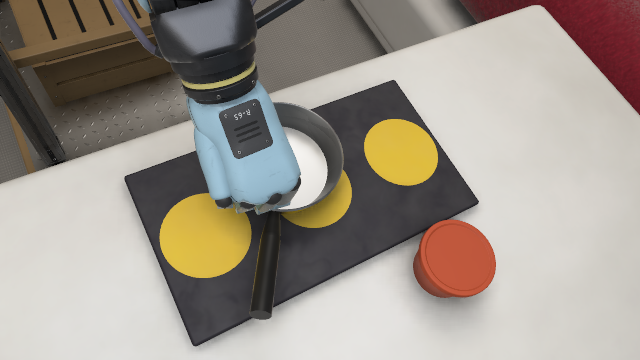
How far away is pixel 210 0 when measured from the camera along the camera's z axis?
32.6 cm

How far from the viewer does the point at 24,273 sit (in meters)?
0.514

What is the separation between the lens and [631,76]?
1.010 m

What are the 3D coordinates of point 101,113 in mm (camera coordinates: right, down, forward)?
(-575, -175, 1251)

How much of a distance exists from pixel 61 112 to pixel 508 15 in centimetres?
108.4

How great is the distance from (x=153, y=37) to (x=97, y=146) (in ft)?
1.019

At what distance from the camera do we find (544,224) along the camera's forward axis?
64.7cm

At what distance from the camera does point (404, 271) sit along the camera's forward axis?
0.585 meters

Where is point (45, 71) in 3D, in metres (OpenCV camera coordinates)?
(-0.648, -0.256, 1.123)

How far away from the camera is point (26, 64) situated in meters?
1.002

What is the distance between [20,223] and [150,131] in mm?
743

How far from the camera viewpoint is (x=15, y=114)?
39.89 inches

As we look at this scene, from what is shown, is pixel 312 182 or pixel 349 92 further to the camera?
pixel 349 92

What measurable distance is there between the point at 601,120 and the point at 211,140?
0.651 meters

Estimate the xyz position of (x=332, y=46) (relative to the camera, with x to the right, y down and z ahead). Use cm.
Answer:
(4.5, -47.9, 170.7)

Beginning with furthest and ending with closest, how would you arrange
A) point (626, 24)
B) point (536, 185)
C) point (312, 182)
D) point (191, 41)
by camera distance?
point (626, 24) → point (536, 185) → point (312, 182) → point (191, 41)

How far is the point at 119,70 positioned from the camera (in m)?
1.239

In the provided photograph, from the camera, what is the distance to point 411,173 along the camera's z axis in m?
0.634

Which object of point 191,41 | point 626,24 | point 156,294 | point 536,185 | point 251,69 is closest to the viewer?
point 191,41

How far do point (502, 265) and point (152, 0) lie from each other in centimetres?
51.1

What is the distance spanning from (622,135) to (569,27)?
453 millimetres

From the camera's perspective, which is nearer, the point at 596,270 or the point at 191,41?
the point at 191,41

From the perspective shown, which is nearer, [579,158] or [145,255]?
[145,255]
